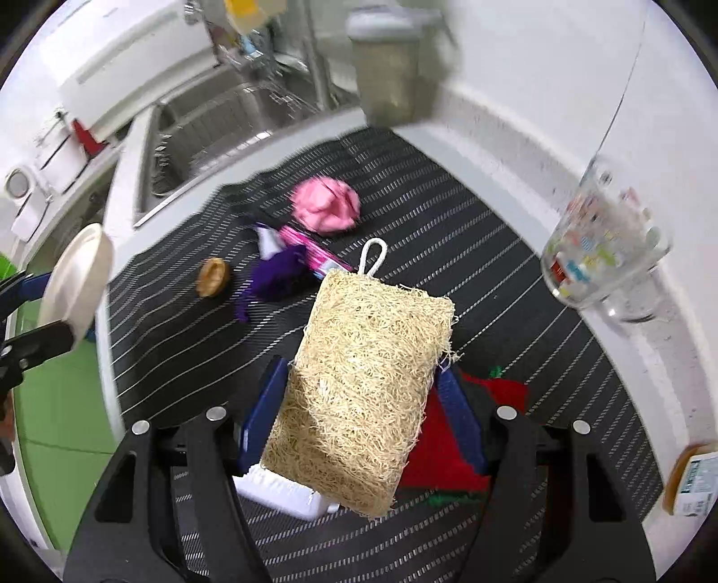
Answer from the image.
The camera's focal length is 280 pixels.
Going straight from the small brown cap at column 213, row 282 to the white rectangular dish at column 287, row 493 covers 18 centimeters.
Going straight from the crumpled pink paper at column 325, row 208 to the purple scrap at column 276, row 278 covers 7 centimeters.
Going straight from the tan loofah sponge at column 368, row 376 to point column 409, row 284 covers 13 centimeters.
